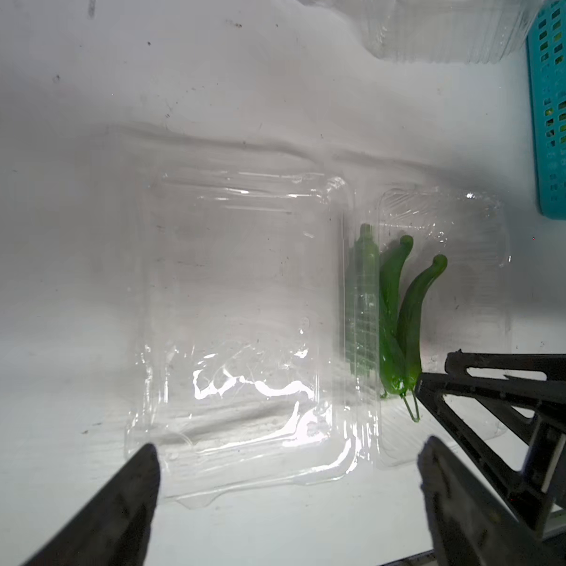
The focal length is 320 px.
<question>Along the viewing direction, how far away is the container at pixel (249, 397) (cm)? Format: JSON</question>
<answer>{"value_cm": 21.7}</answer>
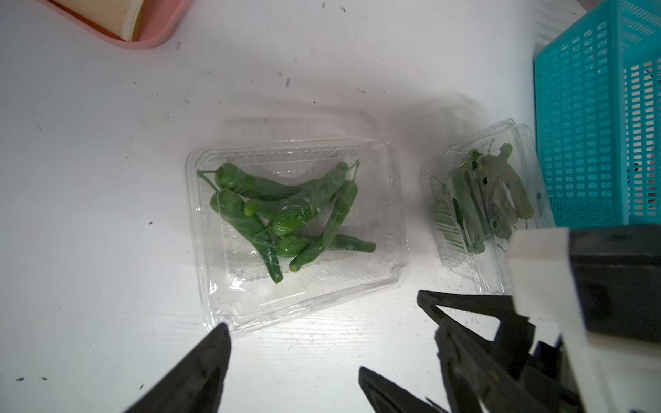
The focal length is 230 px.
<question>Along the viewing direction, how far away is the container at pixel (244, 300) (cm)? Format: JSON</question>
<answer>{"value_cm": 22.4}</answer>
